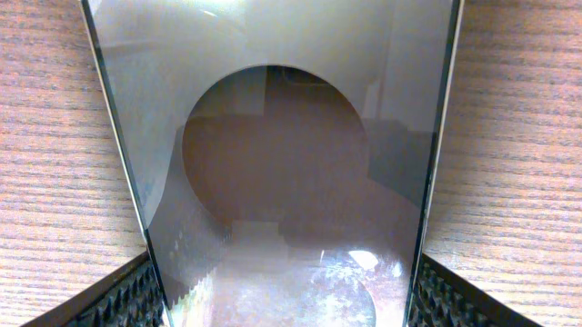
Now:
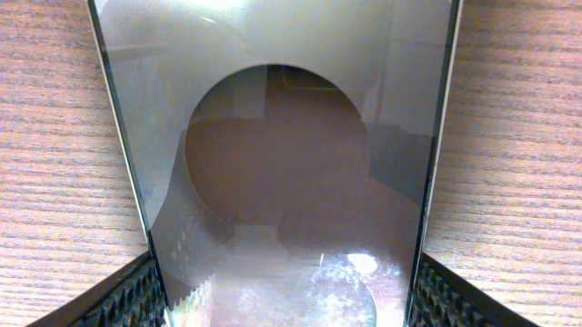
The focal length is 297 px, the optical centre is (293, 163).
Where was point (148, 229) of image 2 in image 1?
[146, 229]
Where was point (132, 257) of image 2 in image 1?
[130, 258]
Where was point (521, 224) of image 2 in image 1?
[522, 226]
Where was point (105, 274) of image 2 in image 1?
[103, 275]
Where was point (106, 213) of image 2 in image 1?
[105, 214]
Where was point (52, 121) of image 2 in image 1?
[49, 122]
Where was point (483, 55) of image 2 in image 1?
[484, 56]
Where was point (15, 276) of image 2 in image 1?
[15, 277]
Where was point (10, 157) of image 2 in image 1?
[8, 159]
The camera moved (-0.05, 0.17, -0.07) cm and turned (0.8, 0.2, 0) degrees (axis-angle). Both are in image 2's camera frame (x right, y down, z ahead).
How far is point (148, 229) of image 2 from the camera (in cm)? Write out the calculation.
Match in image 1: (146, 229)
Lens distortion: small
Corrected for the turn = (146, 229) rotated by (-0.8, -0.2, 0) degrees = (144, 233)
Shift in x = 144 - 148 = -4 px, too small to triangulate
Estimated depth ≈ 8.7 cm
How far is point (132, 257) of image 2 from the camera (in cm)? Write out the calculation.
Match in image 1: (130, 258)
Lens distortion: small
Corrected for the turn = (130, 258) rotated by (-0.8, -0.2, 0) degrees = (128, 263)
Shift in y = 263 - 257 = 6 px, too small to triangulate
Estimated depth ≈ 9.8 cm
